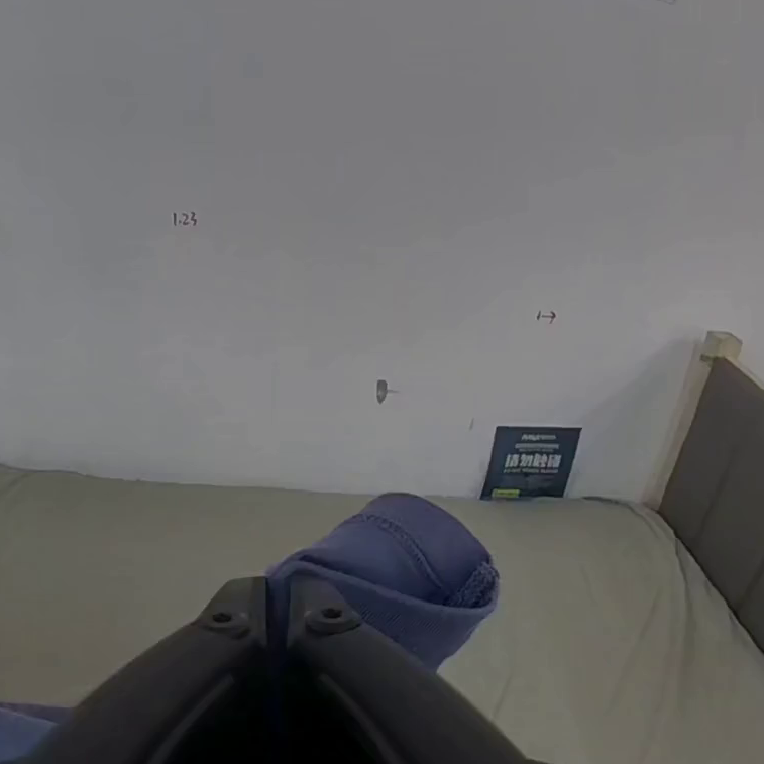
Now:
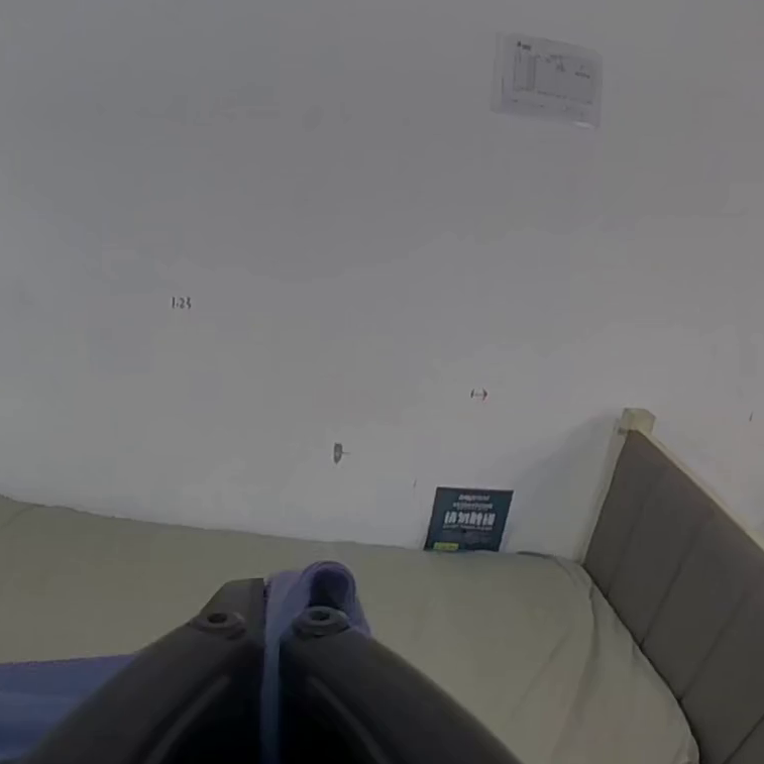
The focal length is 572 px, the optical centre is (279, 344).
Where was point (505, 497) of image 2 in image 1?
[572, 435]
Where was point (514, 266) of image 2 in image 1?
[585, 163]
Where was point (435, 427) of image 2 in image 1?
[496, 356]
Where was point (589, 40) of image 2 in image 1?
out of view
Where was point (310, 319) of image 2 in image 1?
[344, 231]
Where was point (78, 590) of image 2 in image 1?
[84, 579]
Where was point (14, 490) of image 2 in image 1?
[8, 455]
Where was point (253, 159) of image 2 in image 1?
[264, 39]
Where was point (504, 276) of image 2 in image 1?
[574, 174]
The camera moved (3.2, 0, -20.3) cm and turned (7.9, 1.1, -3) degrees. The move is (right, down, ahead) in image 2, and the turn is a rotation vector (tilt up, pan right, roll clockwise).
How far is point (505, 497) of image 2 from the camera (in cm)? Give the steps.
Same point in image 1: (572, 435)
Lens distortion: too large to triangulate
Depth by eye: about 117.9 cm
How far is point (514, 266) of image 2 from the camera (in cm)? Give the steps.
Same point in image 1: (585, 163)
Lens distortion: too large to triangulate
Depth by eye: about 105.7 cm
